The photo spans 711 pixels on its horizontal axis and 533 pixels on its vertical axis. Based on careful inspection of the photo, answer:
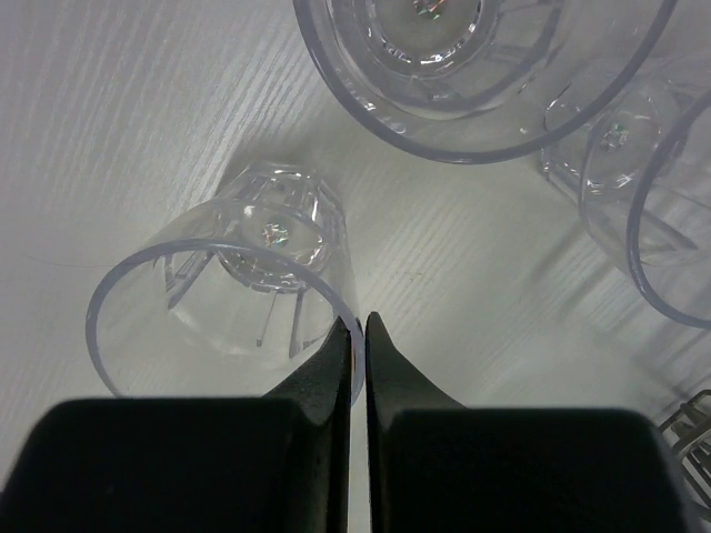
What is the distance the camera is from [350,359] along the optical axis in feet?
0.337

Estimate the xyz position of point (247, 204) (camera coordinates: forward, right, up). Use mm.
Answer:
(196, -52, 29)

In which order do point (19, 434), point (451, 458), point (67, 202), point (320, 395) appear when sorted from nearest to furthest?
1. point (451, 458)
2. point (320, 395)
3. point (67, 202)
4. point (19, 434)

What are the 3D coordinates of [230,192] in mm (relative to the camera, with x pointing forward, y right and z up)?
(198, -60, 34)

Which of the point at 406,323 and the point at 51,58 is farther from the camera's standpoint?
the point at 406,323

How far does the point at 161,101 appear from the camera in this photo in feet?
0.595

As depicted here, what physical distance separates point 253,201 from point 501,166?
114 mm

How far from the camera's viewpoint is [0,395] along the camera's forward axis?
253mm

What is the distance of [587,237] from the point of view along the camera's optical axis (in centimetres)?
21.6

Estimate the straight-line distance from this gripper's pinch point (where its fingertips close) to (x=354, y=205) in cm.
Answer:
7.3

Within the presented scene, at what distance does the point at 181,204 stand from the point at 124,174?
0.027 metres

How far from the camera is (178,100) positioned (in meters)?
0.181

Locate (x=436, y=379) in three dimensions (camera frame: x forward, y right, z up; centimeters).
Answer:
(25.5, 4.3, -6.5)

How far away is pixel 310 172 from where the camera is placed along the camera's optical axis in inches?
7.76

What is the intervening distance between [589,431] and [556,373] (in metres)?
0.248

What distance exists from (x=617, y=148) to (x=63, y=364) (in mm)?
308

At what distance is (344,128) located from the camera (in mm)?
189

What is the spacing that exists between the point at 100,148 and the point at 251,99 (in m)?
0.071

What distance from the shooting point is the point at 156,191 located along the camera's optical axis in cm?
19.9

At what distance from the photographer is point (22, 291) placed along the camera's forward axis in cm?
22.1

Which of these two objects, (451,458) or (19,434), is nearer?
(451,458)

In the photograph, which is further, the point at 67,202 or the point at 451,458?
the point at 67,202

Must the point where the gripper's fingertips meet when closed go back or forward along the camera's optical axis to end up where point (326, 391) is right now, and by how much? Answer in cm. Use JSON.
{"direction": "back", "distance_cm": 6.6}

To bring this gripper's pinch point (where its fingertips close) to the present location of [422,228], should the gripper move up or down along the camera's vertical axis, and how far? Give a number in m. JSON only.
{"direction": "up", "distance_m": 0.038}

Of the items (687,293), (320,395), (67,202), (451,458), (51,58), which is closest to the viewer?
(451,458)

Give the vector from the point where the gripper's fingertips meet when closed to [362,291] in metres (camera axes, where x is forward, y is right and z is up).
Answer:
(0.077, 0.002, 0.006)

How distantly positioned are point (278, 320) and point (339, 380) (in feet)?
0.388
